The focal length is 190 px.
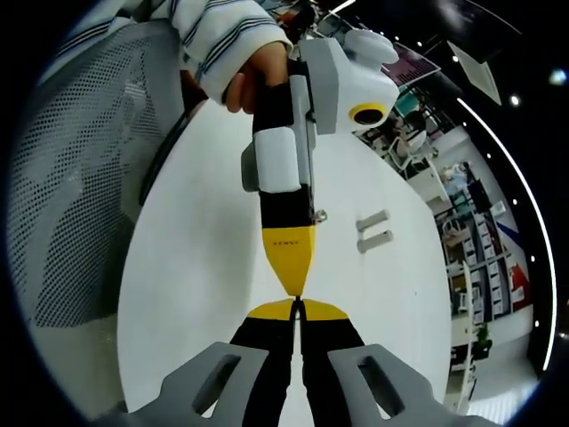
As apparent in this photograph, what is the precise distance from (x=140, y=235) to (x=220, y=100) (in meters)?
0.14

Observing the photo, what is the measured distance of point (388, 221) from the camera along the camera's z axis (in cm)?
43.8

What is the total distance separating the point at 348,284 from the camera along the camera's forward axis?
272 millimetres

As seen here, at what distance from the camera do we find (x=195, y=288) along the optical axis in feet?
0.50

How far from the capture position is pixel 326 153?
1.277ft

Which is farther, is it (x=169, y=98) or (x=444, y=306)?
(x=444, y=306)

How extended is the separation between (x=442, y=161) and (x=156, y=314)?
19.617 feet

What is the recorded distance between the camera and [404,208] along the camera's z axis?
57.3 centimetres

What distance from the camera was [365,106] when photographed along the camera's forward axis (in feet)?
0.34

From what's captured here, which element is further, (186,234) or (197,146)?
(197,146)

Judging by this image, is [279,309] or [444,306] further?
[444,306]

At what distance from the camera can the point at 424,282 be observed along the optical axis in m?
0.47

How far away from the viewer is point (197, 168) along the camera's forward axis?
204 millimetres

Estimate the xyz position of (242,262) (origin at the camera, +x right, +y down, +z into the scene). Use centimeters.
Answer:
(-5.4, 4.8, 19.3)

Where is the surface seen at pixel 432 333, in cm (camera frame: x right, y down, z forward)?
(46.9, 38.9, 41.6)

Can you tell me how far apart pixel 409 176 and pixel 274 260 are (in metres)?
3.82

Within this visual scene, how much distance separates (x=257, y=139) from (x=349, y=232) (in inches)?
10.82

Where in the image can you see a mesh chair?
(72, 178)
